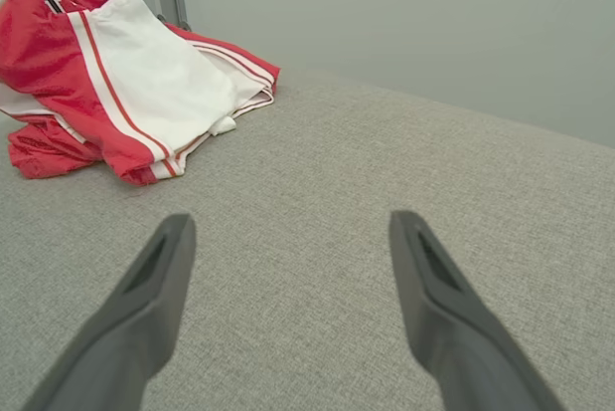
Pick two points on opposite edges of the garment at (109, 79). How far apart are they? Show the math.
Real size ≈ 16.4 cm
Opposite edges: (43, 176), (154, 16)
Apparent size = √((154 - 43)² + (176 - 16)²) = 195 px
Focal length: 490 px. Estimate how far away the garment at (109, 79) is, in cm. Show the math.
Distance = focal length × real size / apparent size = 490 × 16.4 / 195 = 41.2 cm
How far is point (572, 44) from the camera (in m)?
0.663
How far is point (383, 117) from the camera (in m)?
0.433
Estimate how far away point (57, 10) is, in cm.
39.5
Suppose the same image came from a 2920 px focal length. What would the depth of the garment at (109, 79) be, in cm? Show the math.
Distance = focal length × real size / apparent size = 2920 × 16.4 / 195 = 245.6 cm
